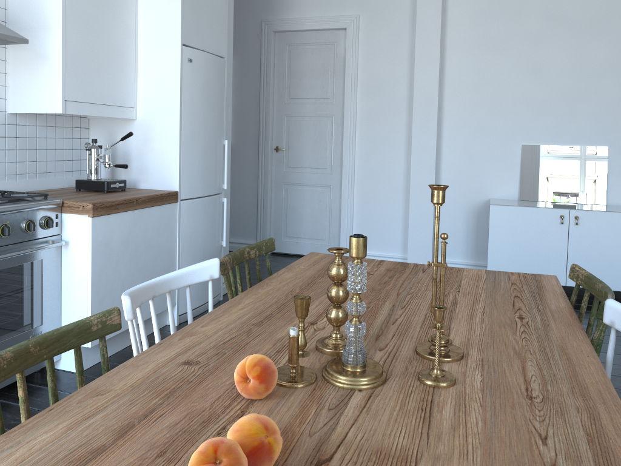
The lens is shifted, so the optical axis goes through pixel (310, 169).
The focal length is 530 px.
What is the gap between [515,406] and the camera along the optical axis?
1.04 meters

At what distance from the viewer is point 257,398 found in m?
1.03

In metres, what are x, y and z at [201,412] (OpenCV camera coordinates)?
(-0.20, 0.45, 0.98)

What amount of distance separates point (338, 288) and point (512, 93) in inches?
162

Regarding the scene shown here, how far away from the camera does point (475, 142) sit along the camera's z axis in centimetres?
498

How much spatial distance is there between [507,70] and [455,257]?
1803 millimetres

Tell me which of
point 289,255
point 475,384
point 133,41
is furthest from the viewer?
point 289,255

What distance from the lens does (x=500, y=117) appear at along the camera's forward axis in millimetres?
4902

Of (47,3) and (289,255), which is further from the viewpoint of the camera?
(289,255)

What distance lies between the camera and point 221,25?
385 cm

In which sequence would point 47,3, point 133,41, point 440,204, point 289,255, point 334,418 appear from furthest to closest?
point 289,255 > point 133,41 > point 47,3 > point 440,204 > point 334,418

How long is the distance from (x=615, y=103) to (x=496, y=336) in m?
3.96

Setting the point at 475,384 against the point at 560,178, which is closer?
the point at 475,384

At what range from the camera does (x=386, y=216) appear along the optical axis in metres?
5.27

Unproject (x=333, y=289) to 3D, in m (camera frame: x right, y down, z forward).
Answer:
(0.05, 0.29, 1.28)

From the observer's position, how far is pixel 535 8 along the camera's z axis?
188 inches

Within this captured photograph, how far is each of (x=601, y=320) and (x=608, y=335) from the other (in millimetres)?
2502

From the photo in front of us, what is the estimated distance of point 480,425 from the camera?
37.9 inches

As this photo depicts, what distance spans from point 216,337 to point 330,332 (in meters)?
0.29

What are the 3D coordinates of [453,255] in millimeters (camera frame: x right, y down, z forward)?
(1359, 817, 5082)

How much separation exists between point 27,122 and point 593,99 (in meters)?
4.40

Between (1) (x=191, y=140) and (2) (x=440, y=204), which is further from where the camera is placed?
(1) (x=191, y=140)

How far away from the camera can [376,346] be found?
1.33m
